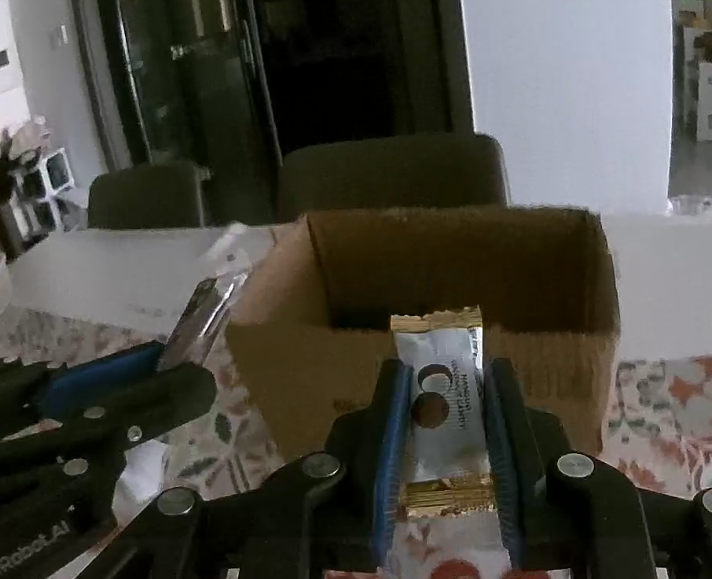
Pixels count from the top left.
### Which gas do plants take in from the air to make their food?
Carbon dioxide.

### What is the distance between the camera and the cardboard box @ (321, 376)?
288 mm

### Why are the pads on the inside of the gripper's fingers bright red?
They aren't red; the pads are blue.

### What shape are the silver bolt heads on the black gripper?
Round, like discs.

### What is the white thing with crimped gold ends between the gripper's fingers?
It's a small wrapped packet, probably a snack.

